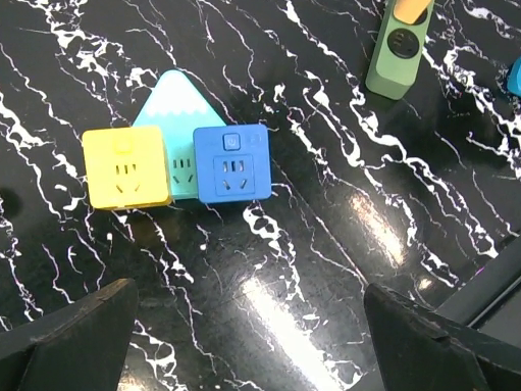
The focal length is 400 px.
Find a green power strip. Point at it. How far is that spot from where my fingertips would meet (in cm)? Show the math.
Where the fingertips would meet: pixel (251, 294), depth ≈ 14.9 cm
Green power strip: pixel (401, 40), depth ≈ 42.9 cm
Ahead = object depth - fingertip depth = 42.9 - 14.9 = 28.0 cm
Right of the fingertips ≈ 16.0 cm
Down from the fingertips ≈ -24.0 cm
Straight-line distance = √(ahead² + right² + down²) = √(28.0² + 16.0² + (-24.0)²) = 40.2 cm
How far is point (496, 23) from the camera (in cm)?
48.8
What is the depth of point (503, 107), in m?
0.467
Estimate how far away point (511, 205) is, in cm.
44.6
